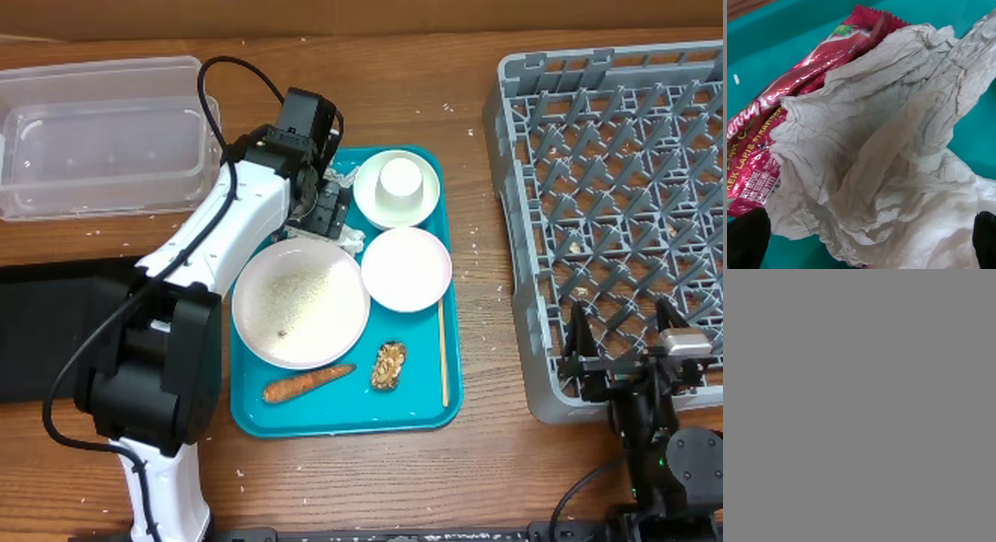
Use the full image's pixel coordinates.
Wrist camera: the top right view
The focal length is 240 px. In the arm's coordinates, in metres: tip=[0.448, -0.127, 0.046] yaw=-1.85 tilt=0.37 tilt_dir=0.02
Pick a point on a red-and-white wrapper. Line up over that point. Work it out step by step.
Red-and-white wrapper: at (745, 142)
Going straight down, the gripper lands at: (874, 207)
Gap right in the picture: about -0.065 m
Gap up in the picture: about 0.027 m
Picture right, in the arm's axes = (cos(yaw), sin(yaw)) = (cos(-1.85), sin(-1.85)) = (-0.276, -0.961)
Picture up, in the arm's axes = (-sin(yaw), cos(yaw)) = (0.961, -0.276)
Move = gap right * picture right + gap up * picture up = -0.065 * (-0.276, -0.961) + 0.027 * (0.961, -0.276) = (0.044, 0.055) m
Goal = tip + move = (0.448, -0.127) + (0.044, 0.055) = (0.492, -0.072) m
Length of the move = sqrt(0.044^2 + 0.055^2) = 0.070 m
Lined up before moving (within 0.02 m)? 0.070 >= 0.02, so no
